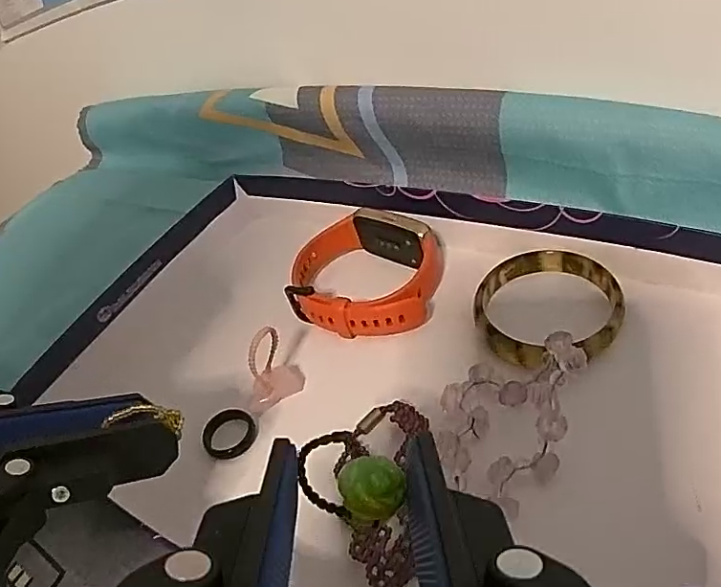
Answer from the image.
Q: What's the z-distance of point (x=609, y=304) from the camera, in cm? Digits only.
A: 22.6
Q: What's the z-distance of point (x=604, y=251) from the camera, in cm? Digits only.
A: 23.2
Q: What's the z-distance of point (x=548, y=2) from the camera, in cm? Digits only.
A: 25.9
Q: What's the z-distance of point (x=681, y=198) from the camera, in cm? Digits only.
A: 25.7
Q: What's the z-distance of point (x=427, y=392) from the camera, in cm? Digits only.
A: 21.7
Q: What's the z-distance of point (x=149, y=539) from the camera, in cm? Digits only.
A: 19.6
